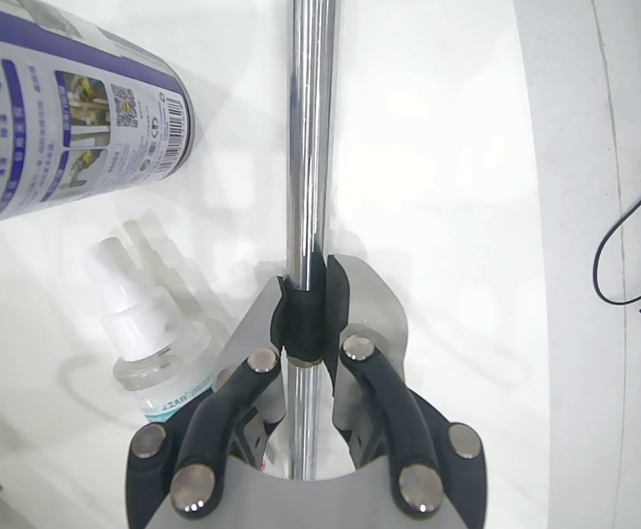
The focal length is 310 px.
Q: Does the spot at [532, 382] or the shiny metal rod seen at [308, 120] sit farther from the camera?
[A] the shiny metal rod seen at [308, 120]
[B] the spot at [532, 382]
A: B
Q: Relative to the camera, is the spot at [431, 254] farther off than the spot at [418, 87]?
[A] No
[B] Yes
A: B
Q: What distance separates the spot at [133, 449] from the camera?
[A] 0.067 m
[B] 0.038 m
[C] 0.119 m
[D] 0.022 m
A: A
Q: In this picture, how far from the camera is the spot at [521, 248]?
[A] 0.121 m
[B] 0.080 m
A: A
Q: What's the distance from my viewpoint to the spot at [273, 197]?
[A] 0.036 m
[B] 0.065 m
[C] 0.118 m
A: C
Q: Estimate the true distance between the shiny metal rod seen at [308, 120] and the spot at [532, 382].
[A] 0.102 m
[B] 0.161 m
A: B
Q: Depth to the spot at [298, 202], please.
[A] 0.033 m
[B] 0.072 m
[C] 0.049 m
[D] 0.107 m
A: D
